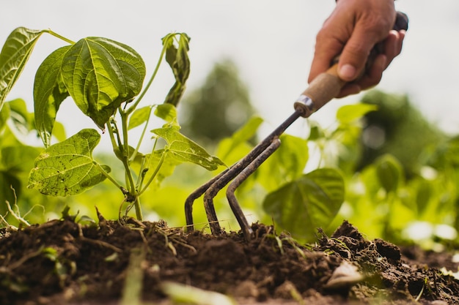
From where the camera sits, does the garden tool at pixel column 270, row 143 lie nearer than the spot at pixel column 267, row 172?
yes

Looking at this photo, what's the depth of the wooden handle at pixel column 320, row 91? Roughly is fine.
709 mm from the camera.

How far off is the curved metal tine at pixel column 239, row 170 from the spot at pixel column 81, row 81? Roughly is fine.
approx 151 mm

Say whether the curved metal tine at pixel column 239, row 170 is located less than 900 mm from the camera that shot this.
yes

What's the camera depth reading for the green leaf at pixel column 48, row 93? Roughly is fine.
About 607 mm.

